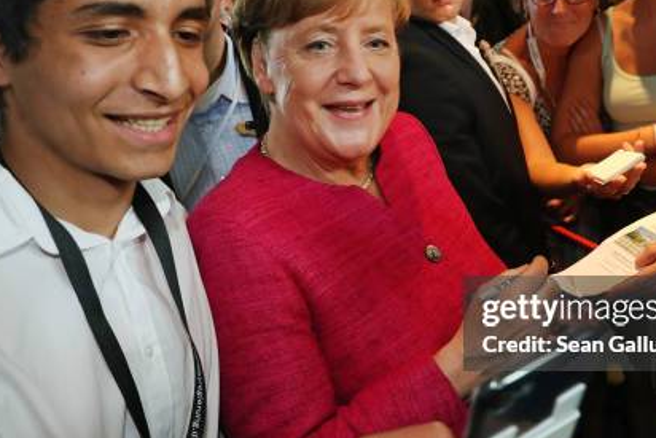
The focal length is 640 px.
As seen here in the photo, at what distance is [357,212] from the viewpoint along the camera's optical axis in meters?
1.07

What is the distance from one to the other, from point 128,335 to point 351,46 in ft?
1.90

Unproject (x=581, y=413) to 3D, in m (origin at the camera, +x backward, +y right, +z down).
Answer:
(-0.38, 0.15, 0.12)

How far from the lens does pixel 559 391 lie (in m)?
0.34

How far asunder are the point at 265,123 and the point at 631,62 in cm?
113

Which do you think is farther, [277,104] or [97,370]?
[277,104]

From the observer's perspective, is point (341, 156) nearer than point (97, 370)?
No

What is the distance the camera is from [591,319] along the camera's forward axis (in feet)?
2.81

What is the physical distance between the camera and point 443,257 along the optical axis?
113 cm

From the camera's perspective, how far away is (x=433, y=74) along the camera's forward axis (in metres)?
1.50

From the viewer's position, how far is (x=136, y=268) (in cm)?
87

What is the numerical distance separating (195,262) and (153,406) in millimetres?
223

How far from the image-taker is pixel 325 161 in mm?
1127

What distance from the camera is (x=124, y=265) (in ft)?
2.80

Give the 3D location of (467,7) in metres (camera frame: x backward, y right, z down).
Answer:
(-2.39, 0.53, -0.81)

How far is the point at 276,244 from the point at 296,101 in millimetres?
275

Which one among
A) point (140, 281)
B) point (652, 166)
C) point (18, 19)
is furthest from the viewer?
point (652, 166)

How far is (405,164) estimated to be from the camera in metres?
1.25

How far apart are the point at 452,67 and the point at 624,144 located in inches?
24.7

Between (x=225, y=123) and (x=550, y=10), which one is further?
(x=550, y=10)

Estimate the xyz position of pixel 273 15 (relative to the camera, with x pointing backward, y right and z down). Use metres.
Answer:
(-1.08, -0.09, -0.34)

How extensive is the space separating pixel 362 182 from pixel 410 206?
3.9 inches

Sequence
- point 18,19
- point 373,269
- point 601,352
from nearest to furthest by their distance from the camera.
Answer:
point 601,352 < point 18,19 < point 373,269
